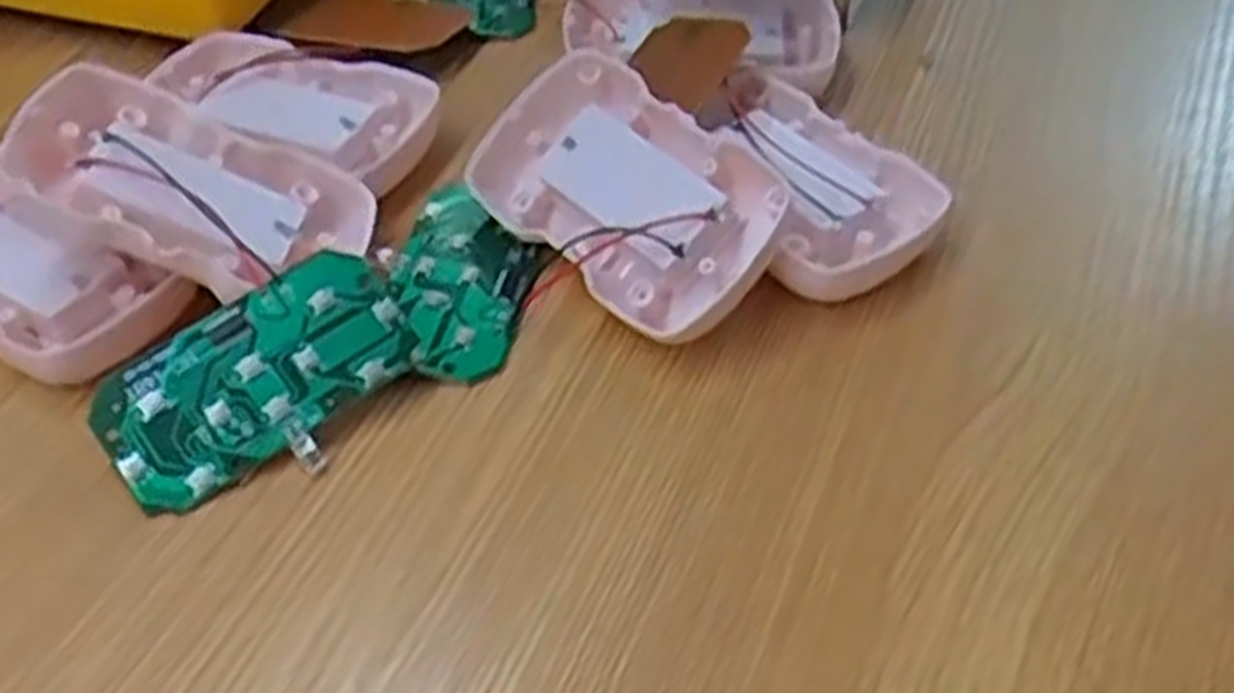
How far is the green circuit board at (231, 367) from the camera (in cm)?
29.3
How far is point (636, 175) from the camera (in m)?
0.324
